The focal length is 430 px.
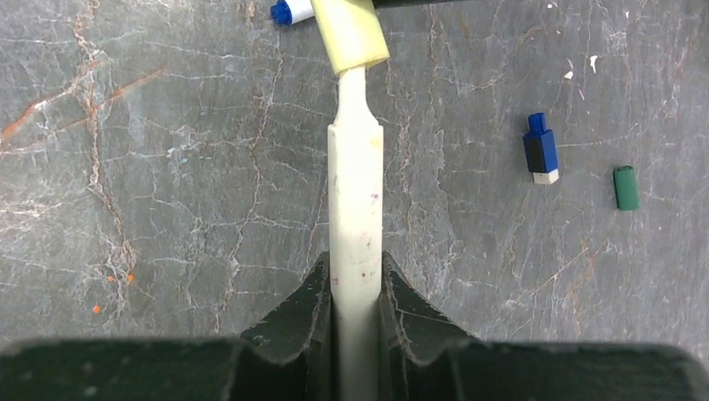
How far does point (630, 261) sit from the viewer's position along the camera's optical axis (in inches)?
12.46

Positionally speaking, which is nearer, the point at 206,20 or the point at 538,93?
the point at 206,20

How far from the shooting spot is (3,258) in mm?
140

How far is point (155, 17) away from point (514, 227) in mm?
208

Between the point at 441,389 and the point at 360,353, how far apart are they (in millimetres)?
62

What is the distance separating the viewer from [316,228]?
0.626 feet

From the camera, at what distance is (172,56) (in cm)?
15.7

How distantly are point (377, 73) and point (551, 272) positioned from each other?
17.4cm

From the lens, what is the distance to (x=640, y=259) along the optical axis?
322 mm

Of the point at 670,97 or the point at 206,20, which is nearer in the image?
the point at 206,20

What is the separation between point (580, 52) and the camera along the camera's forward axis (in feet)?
0.859

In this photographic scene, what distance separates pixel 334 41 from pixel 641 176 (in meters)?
0.310

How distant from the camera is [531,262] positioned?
262 mm

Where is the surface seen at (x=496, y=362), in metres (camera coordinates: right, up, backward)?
(0.011, -0.013, -0.033)

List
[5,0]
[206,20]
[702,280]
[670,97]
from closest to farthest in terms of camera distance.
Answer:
[5,0] < [206,20] < [670,97] < [702,280]

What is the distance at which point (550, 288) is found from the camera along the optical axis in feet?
0.900

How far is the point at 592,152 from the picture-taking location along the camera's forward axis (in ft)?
0.913

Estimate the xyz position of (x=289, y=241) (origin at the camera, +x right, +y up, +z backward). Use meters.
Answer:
(-0.028, -0.018, -0.186)

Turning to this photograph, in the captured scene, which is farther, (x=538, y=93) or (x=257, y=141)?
(x=538, y=93)

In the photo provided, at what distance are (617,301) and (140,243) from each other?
12.74 inches

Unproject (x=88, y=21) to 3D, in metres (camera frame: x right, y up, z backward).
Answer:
(-0.088, 0.059, -0.144)

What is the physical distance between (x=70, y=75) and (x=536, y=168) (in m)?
0.225

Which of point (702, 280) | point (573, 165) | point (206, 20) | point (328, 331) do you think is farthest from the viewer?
point (702, 280)
